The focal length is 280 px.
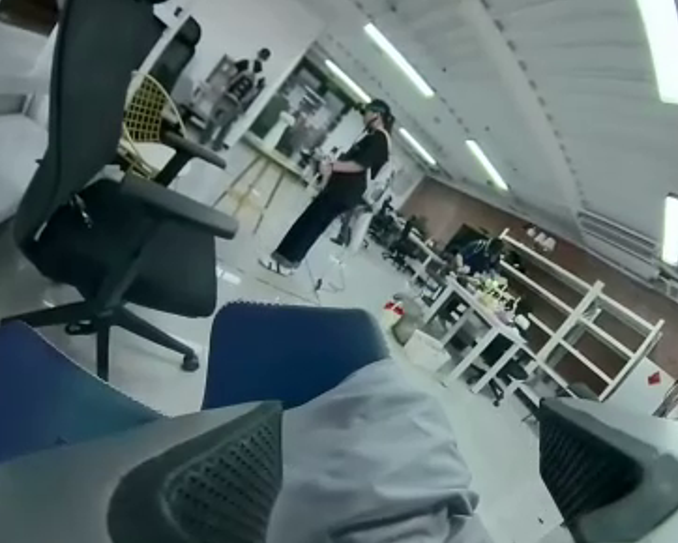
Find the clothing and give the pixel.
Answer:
(375,512)

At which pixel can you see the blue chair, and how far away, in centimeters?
(293,349), 32.7 centimeters

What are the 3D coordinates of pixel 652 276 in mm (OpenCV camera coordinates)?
(4160, 89, 2353)

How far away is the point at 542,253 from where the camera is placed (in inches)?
149.99

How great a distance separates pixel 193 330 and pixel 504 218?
4.707m

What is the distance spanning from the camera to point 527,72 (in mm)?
2033

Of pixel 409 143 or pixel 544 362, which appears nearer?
pixel 544 362

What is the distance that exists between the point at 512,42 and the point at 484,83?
84.3cm

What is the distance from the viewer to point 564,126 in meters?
2.233

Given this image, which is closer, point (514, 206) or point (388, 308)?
point (388, 308)

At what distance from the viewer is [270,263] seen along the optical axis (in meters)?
2.276

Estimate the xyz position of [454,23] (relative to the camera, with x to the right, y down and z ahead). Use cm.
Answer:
(100.4, -254.4, 214.3)

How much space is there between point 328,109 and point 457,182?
2.686 meters

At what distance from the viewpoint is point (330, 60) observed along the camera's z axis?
429.0 centimetres

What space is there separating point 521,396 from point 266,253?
338.9 centimetres

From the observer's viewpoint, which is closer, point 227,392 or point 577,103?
point 227,392

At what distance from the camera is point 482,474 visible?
141.6 centimetres

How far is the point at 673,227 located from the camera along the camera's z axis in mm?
1415

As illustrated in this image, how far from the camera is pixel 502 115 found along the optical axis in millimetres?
2933
